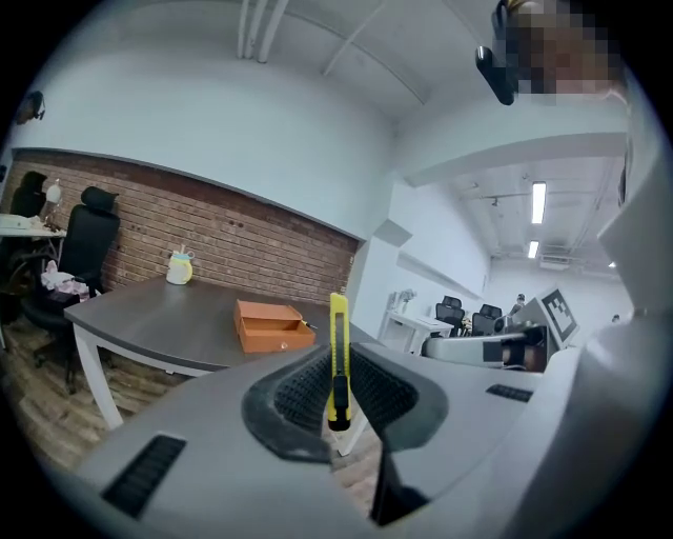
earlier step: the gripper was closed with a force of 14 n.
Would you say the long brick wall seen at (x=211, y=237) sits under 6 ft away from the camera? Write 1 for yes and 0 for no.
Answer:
1
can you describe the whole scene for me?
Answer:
a gripper is holding a yellow and black box cutter upright in an office-like room. behind it there's a dark table with an open orange box and a yellow and white jug-like item on it, next to a brick wall. there are black office chairs on the left, and more chairs and a white desk farther back on the right.
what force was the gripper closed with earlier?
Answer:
it was closed with a force of 14 n.
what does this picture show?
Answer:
it's a wide-angle view of a gripper holding a yellow utility knife near a dark table with an open orange box in an office.
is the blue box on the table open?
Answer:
it's open, but it's orange, not blue.
